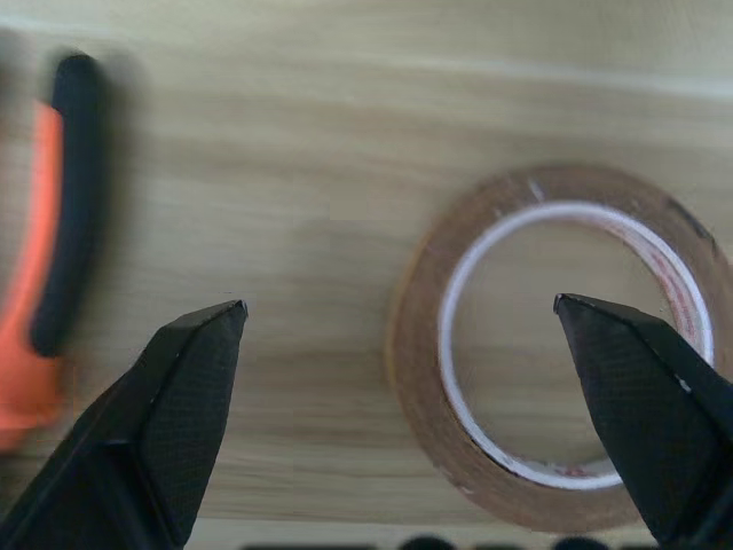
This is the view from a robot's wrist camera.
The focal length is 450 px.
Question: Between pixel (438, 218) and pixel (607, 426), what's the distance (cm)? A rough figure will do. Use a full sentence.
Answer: Taking depth into account, pixel (438, 218) and pixel (607, 426) are 7 cm apart.

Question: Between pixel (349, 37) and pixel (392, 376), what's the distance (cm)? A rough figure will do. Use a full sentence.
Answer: Taking depth into account, pixel (349, 37) and pixel (392, 376) are 10 cm apart.

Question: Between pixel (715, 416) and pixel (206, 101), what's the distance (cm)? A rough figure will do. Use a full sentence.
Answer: Taking depth into account, pixel (715, 416) and pixel (206, 101) are 14 cm apart.

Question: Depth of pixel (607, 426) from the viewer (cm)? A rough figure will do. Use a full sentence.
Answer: Measured from the camera, pixel (607, 426) is 8 cm away.

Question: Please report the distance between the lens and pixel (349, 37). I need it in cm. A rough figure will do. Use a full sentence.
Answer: Looking through the camera, pixel (349, 37) is about 14 cm away.

